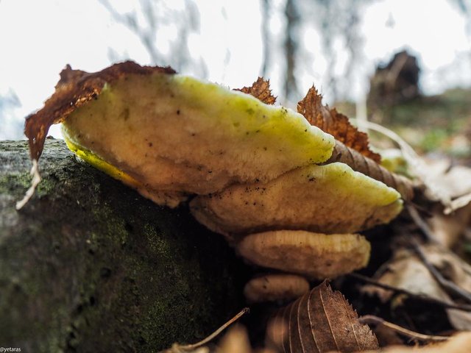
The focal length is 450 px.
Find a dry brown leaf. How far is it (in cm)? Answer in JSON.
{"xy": [76, 98], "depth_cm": 12.8}
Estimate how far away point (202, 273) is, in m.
0.166
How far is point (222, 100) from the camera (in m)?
0.122
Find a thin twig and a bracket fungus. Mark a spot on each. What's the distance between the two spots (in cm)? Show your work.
Thin twig: at (400, 329), depth ≈ 15.4 cm
Bracket fungus: at (231, 162), depth ≈ 14.1 cm
Offset in the image plane ≈ 8.2 cm
Depth offset = 15.4 − 14.1 = 1.3 cm
Total distance = √(offset in the image plane² + depth offset²) = √(8.2² + 1.3²) = 8.3 cm
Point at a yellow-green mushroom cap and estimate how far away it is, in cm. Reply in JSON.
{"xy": [190, 136], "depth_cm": 13.1}
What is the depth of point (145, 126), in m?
0.131
